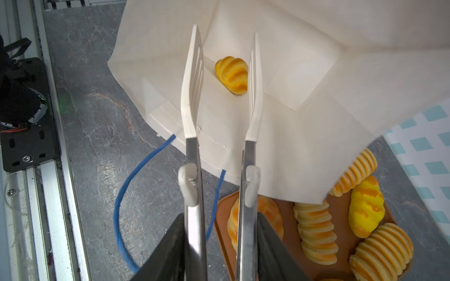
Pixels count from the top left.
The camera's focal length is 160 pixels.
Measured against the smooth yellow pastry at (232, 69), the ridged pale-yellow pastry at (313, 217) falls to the right in the image.
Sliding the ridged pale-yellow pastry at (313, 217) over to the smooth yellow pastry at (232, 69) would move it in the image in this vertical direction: up.
